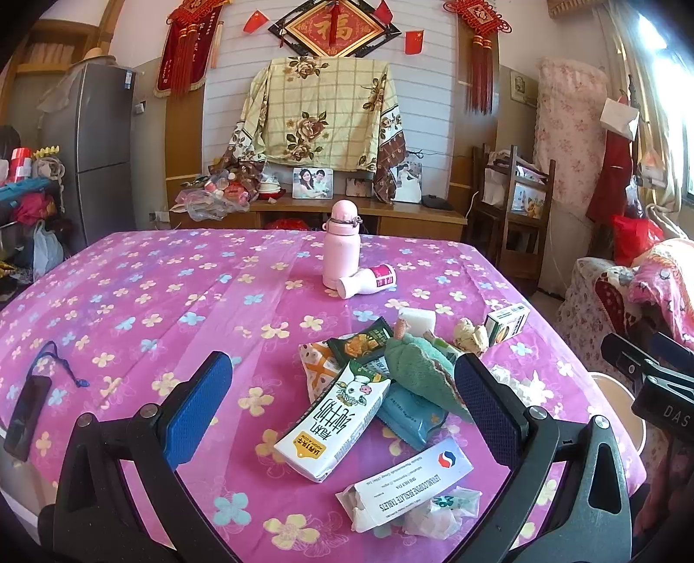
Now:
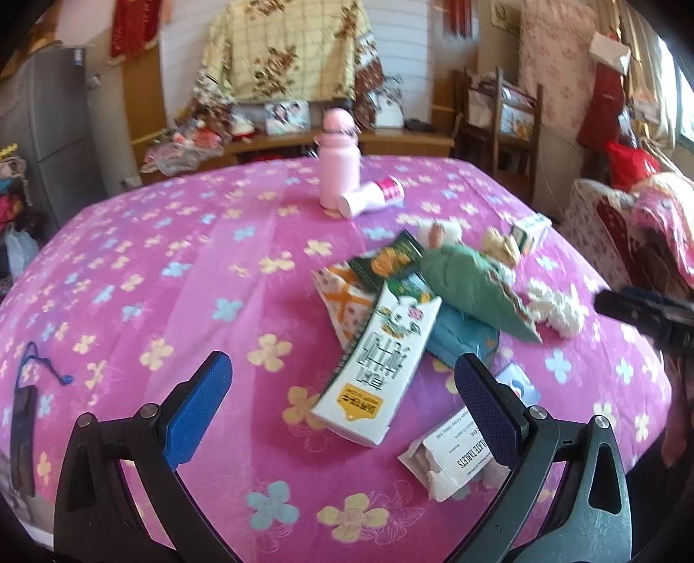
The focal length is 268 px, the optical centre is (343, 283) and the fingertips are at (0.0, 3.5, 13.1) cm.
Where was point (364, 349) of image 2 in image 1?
[320, 409]
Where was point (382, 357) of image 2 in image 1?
[332, 417]
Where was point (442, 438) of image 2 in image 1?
[371, 485]
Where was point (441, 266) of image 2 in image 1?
[396, 355]
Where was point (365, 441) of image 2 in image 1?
[310, 476]
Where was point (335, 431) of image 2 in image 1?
[291, 465]
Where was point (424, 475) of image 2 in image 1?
[351, 510]
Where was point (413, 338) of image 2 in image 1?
[359, 407]
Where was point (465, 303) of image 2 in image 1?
[411, 386]
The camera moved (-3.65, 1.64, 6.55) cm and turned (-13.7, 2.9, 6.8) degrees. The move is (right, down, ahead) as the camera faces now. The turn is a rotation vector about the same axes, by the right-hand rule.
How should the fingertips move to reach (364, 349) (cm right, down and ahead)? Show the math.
In image 1: (320, 409)
Lens distortion: small
With the camera's turn undone = (320, 409) rotated by (13.7, -2.9, -6.8) degrees = (319, 340)
Parallax in x = 319 - 364 = -45 px
Pixels from centre = 319 - 343 = -24 px
Depth = (focal length * move right - pixels from centre * move ahead) / parallax = (268 * (-3.65) - (-24) * 6.55) / (-45) = (-978.2 - (-157.2)) / (-45) = -821 / (-45) = 18.2 cm
Right of the camera = (x - centre x) * depth / focal length = (364 - 343) * 18.2 / 268 = 1.4 cm
Down from the camera = (y - centre y) * depth / focal length = (349 - 283) * 18.2 / 268 = 4.5 cm
From the fingertips = (right, down, depth) - fingertips = (1.4, 4.5, 18.2) - (0.0, 3.5, 13.1) = (1.4, 1.0, 5.1) cm
Would the fingertips close on that exact spot? no
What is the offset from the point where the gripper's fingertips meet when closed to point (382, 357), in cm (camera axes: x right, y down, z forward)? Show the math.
In image 1: (332, 417)
Lens distortion: small
With the camera's turn undone = (332, 417) rotated by (13.7, -2.9, -6.8) degrees = (331, 346)
Parallax in x = 331 - 382 = -51 px
Pixels from centre = 331 - 343 = -12 px
Depth = (focal length * move right - pixels from centre * move ahead) / parallax = (268 * (-3.65) - (-12) * 6.55) / (-51) = (-978.2 - (-78.6)) / (-51) = -899.6 / (-51) = 17.6 cm
Right of the camera: about 2.6 cm
Down from the camera: about 5.1 cm
From the fingertips = (right, down, depth) - fingertips = (2.6, 5.1, 17.6) - (0.0, 3.5, 13.1) = (2.6, 1.6, 4.5) cm
Would the fingertips close on that exact spot? no
